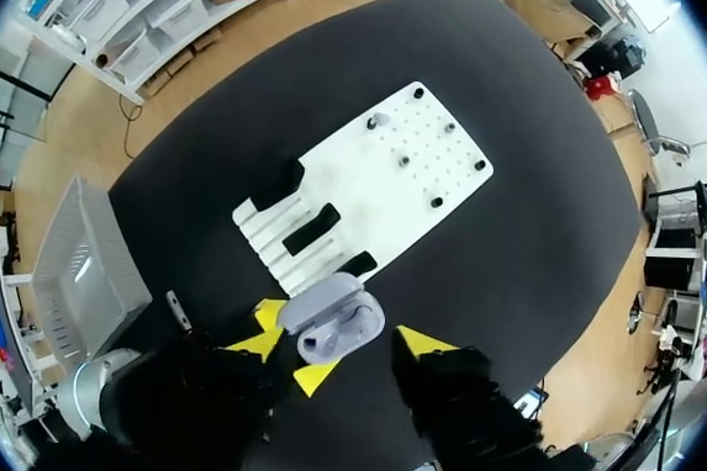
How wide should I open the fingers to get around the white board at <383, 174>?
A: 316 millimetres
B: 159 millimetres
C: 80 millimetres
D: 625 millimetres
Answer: B
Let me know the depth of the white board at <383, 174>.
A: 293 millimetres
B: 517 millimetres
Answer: A
